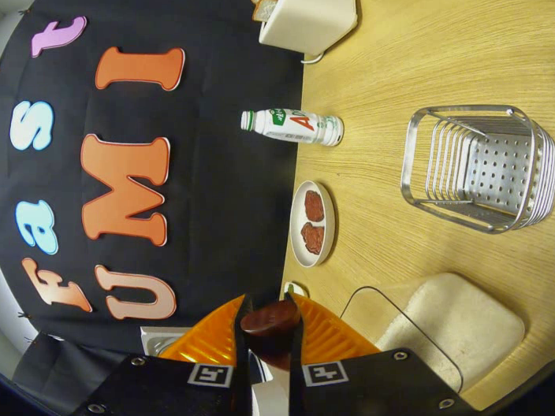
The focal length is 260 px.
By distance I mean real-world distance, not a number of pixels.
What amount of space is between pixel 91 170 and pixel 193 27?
0.604 meters

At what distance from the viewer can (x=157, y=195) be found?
0.694 m

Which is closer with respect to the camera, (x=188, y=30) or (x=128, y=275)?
(x=188, y=30)

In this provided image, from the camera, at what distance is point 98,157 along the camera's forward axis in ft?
2.018

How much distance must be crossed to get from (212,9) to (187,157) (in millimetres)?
575

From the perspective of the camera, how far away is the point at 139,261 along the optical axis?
743mm

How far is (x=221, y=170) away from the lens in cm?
72.2

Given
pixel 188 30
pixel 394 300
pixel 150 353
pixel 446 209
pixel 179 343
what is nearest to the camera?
pixel 179 343

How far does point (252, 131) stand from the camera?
0.709 metres

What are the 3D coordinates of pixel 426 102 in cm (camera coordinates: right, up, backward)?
(17.5, 13.1, -23.0)

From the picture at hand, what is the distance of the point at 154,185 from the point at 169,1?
0.715 m

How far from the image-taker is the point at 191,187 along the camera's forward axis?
0.715m

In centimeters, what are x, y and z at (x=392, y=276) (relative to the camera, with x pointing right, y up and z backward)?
(15.7, -10.8, -31.0)

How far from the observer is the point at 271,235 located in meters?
0.817

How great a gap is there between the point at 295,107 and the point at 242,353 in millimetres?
756

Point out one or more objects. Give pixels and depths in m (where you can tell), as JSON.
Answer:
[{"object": "wooden spoon", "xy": [270, 321], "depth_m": 0.107}, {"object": "chopstick holder", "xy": [483, 167]}]

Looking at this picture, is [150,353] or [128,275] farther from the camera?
[128,275]

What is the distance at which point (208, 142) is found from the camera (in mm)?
689
